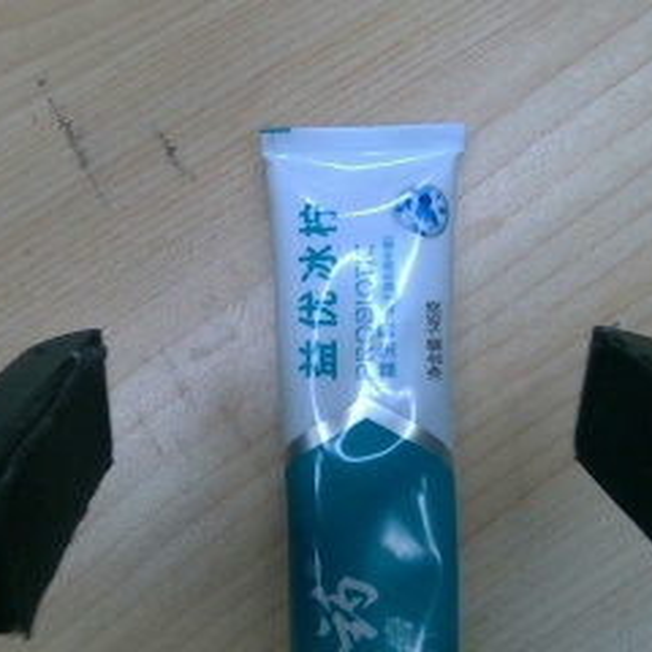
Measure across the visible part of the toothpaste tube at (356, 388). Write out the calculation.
Physical size ~ 3.5 cm
Edges: (283, 388), (449, 388)
Size in the image = 449 - 283 = 166 px
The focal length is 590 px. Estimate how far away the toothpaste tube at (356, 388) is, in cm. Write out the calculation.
Depth = focal length * physical size / size in the image = 590 * 3.5 / 166 = 12.4 cm
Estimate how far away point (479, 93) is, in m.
0.144
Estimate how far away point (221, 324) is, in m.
0.146
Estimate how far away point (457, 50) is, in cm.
14.6
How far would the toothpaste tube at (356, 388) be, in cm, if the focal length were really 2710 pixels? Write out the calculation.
Depth = focal length * physical size / size in the image = 2710 * 3.5 / 166 = 57.1 cm
